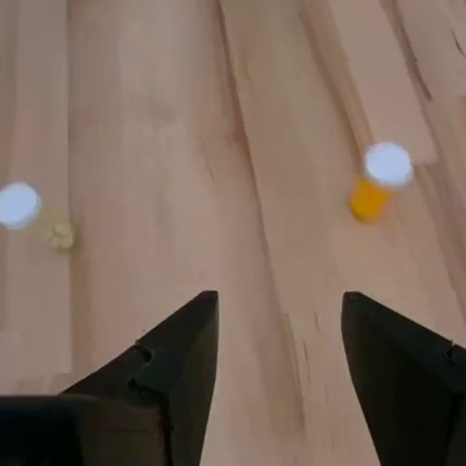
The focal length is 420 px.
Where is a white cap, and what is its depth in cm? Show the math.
Pixel: (17, 202)
Edges: (1, 222), (34, 189)
Size in pixels = sqrt((34 - 1)**2 + (222 - 189)**2) = 47 px
Actual size ~ 2.6 cm
Depth = focal length * actual size / size in pixels = 420 * 2.6 / 47 = 23.2 cm
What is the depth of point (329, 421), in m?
0.245
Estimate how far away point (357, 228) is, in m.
0.288
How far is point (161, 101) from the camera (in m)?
0.335
